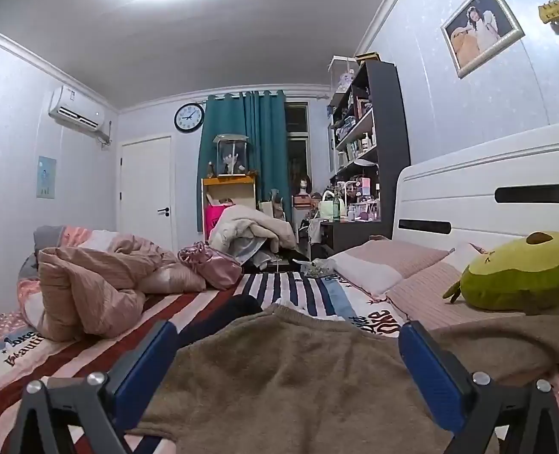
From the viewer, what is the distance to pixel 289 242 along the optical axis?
211.7cm

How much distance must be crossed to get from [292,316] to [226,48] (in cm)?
268.9

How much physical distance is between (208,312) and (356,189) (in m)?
1.833

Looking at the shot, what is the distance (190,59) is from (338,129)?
1782 millimetres

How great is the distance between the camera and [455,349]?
0.376m

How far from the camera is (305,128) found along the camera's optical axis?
319.6 cm

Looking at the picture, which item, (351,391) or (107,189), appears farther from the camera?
(107,189)

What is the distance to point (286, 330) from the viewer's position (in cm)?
44.8

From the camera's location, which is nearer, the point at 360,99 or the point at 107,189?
the point at 360,99

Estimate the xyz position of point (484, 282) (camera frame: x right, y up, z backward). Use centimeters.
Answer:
(46.8, -11.8, -45.4)

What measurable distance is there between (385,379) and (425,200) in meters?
1.079

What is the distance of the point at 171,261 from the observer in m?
1.170

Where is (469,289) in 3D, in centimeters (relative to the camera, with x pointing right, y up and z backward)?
(46.4, -14.4, -50.3)

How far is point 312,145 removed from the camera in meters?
3.178

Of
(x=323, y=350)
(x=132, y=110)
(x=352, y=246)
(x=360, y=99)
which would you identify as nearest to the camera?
(x=323, y=350)

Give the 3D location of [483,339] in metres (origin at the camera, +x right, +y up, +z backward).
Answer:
(0.381, -0.203, -0.345)

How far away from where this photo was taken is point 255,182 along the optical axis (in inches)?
116.45

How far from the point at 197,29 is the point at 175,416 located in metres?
2.663

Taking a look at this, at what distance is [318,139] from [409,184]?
198.7 centimetres

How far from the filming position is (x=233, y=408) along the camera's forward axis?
332 millimetres

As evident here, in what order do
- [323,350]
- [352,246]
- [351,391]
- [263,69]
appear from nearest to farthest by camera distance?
1. [351,391]
2. [323,350]
3. [352,246]
4. [263,69]

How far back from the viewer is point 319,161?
3.181 metres

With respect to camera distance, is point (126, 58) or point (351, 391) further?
point (126, 58)
